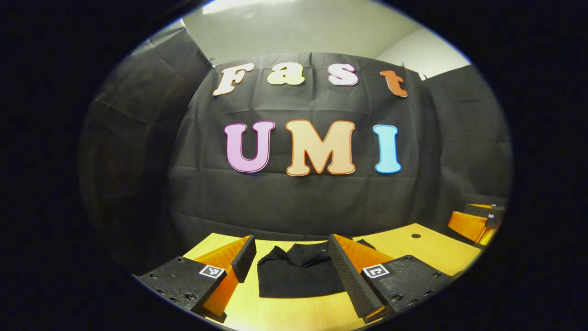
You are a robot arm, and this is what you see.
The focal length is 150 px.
Along the viewing direction, how far away is the black garment @ (299, 271)? Answer in cm. Answer: about 32.1 centimeters
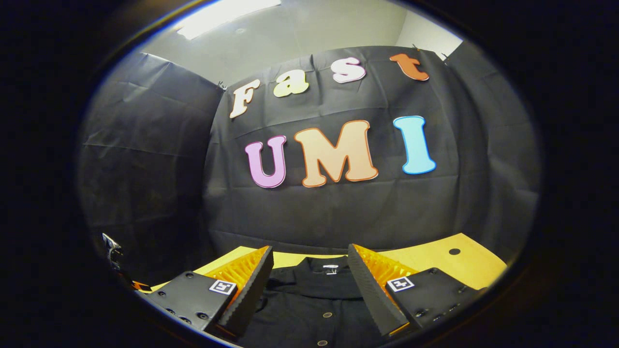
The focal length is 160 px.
Along the viewing direction, how far away is the spot at (178, 158)? Answer in cm. Answer: about 75.7 centimeters
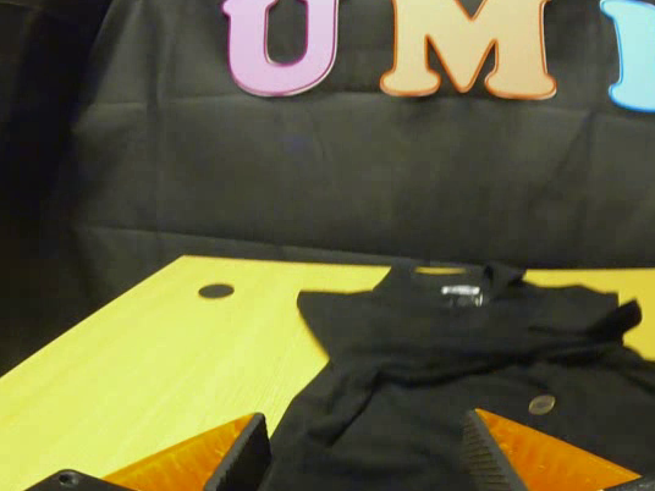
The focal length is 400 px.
Along the viewing direction, how far away is the yellow table @ (139, 376)? Answer in cm. Answer: about 30.6 centimeters
